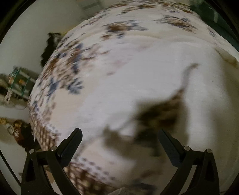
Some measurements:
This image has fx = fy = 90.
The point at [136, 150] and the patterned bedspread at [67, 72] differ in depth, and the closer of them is the point at [136, 150].
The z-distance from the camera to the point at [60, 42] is 566 millimeters.
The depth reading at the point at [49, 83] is 336 millimeters.
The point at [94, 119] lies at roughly 206 millimeters from the camera.
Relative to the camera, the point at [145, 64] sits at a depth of 221 millimeters.
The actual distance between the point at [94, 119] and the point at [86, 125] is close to 28 millimeters.
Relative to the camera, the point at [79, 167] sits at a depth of 177 millimeters.
